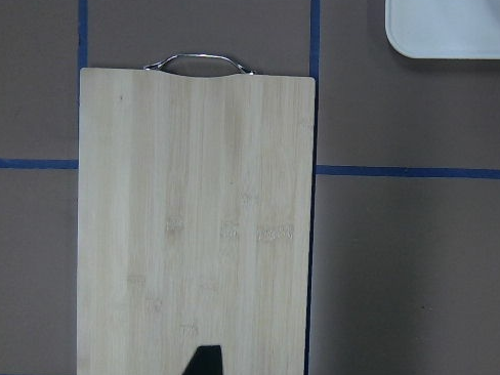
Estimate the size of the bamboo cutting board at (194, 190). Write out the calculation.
Real span ~ 29.6 cm
Edges: (188, 359), (198, 78)
Apparent span = sqrt((198 - 188)**2 + (359 - 78)**2) = 281 px
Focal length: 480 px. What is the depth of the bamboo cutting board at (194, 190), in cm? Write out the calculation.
Distance = focal length * real span / apparent span = 480 * 29.6 / 281 = 50.6 cm
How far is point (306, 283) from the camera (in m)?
0.505
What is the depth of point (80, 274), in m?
0.503
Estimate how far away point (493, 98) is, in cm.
50.0
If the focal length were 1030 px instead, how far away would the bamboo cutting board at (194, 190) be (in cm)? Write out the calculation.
Distance = focal length * real span / apparent span = 1030 * 29.6 / 281 = 108.5 cm
